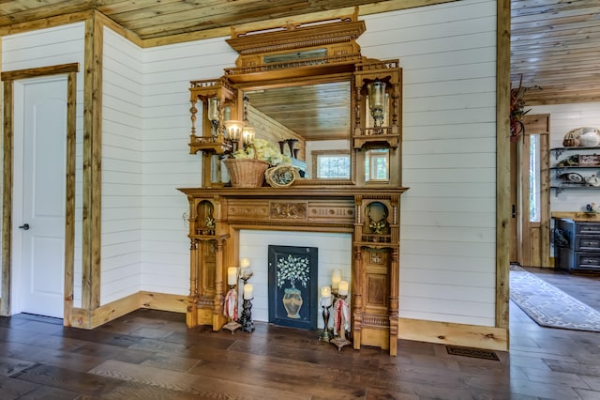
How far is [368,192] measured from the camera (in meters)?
2.33

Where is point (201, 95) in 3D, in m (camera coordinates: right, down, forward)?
(-0.91, -0.97, 2.84)

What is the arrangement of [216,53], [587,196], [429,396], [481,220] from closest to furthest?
[429,396] < [481,220] < [216,53] < [587,196]

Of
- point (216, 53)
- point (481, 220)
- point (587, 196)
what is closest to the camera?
point (481, 220)

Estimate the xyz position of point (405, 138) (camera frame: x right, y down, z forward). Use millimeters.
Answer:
(879, -512, 2561)

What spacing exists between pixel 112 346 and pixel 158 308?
0.78 m

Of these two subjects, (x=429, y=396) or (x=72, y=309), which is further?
(x=72, y=309)

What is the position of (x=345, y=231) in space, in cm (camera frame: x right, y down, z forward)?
(38, 26, 254)

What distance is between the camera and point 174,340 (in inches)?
98.8

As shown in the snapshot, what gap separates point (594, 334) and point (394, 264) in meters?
1.99

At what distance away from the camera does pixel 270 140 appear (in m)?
2.88

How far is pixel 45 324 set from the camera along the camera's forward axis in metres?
2.81

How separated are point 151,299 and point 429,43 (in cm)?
357

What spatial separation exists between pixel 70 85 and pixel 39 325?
221 centimetres

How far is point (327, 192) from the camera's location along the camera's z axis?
2436 millimetres

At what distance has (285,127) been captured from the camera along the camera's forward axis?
2.84 m

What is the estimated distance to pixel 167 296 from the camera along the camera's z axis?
3166 mm

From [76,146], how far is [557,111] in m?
7.03

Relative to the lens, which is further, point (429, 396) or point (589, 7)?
point (589, 7)

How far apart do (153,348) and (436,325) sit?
7.36 feet

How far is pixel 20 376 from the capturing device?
1981 millimetres

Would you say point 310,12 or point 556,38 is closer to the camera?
point 310,12

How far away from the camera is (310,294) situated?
272cm
